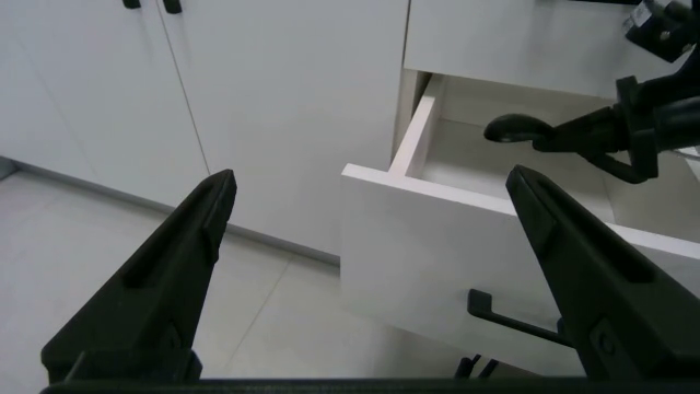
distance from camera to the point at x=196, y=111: 0.627 meters
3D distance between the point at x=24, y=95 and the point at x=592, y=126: 1.019 meters
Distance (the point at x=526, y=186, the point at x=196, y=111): 0.620 meters
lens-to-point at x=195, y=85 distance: 0.595 meters
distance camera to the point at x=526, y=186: 0.119 meters
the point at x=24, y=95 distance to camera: 0.764 meters
